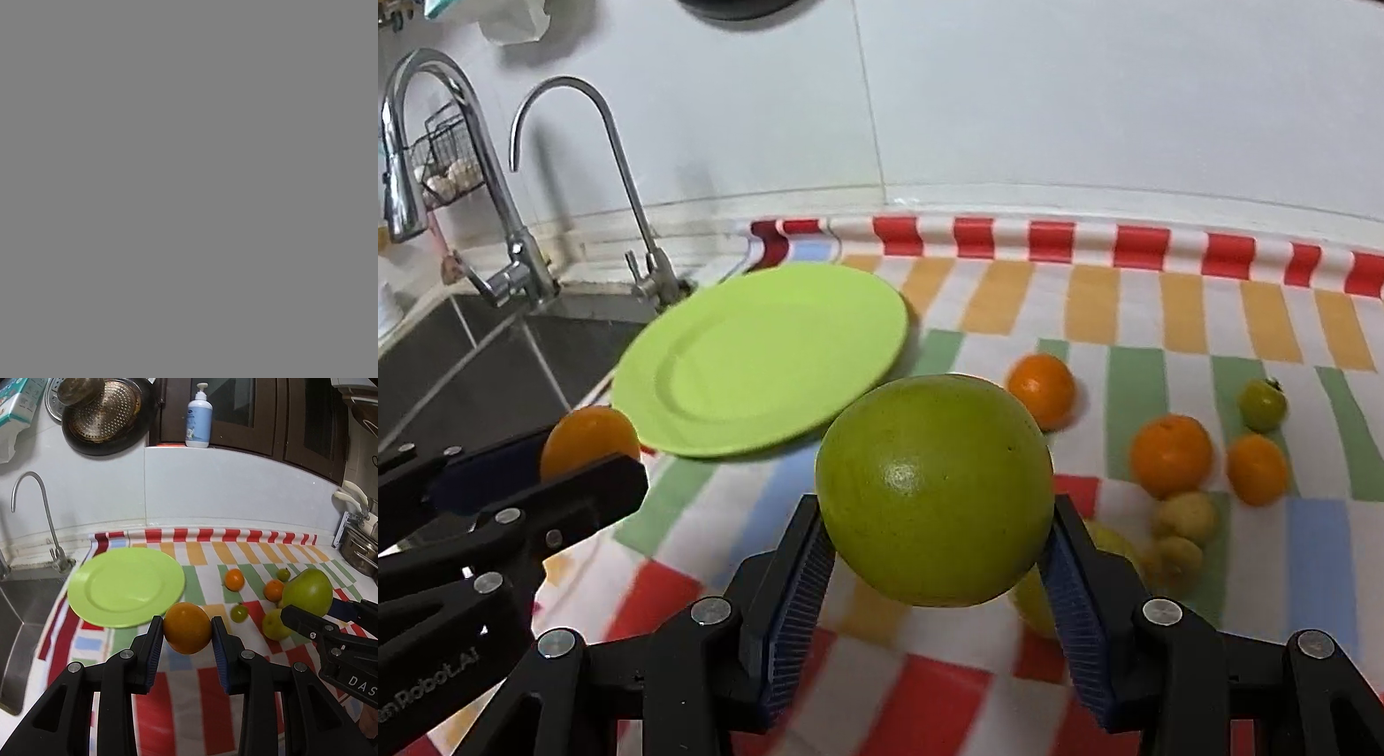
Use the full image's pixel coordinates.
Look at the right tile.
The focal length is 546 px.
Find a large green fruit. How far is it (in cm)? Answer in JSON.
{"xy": [934, 500], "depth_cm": 9.1}
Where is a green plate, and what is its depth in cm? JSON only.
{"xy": [760, 372], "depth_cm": 36.5}
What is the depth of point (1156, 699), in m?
0.061
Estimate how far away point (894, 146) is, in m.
0.451
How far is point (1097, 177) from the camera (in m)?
0.415
